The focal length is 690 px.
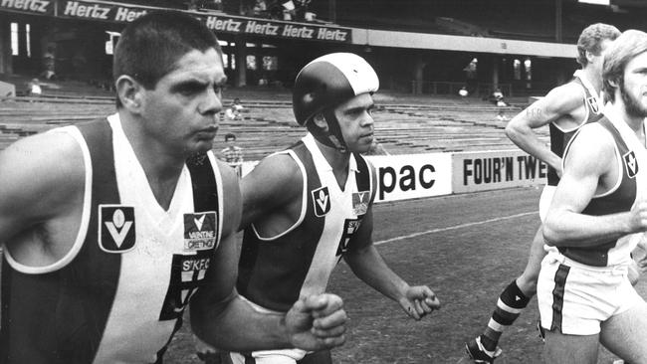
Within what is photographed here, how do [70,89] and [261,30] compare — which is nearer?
[70,89]

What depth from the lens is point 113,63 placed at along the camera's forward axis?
225 centimetres

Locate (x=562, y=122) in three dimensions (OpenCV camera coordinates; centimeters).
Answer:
(189, -47, 544)

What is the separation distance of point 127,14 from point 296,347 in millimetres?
24928

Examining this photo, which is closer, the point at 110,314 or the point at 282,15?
the point at 110,314

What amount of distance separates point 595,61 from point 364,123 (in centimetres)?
270

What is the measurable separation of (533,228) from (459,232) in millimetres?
1423

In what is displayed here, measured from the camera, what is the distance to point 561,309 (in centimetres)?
331

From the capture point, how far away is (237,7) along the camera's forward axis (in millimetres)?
30609

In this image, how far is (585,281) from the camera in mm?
3330

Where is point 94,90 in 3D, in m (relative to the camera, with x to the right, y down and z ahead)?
(-8.19, -3.29, 24.55)

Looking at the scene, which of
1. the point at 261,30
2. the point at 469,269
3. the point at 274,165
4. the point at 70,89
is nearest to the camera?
the point at 274,165

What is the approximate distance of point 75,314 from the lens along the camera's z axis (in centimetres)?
202

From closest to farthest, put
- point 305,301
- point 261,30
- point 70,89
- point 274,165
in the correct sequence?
point 305,301
point 274,165
point 70,89
point 261,30

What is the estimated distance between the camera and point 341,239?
353 cm

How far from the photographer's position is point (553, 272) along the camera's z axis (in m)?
3.48

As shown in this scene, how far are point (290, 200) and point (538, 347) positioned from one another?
2996mm

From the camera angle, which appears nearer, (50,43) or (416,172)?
(416,172)

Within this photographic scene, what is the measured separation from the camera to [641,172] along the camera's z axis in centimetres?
335

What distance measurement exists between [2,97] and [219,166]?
67.6 ft

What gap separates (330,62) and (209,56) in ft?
5.16

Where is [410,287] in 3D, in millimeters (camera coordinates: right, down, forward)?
(433, 527, 3420)

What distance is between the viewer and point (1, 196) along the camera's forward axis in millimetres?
1834
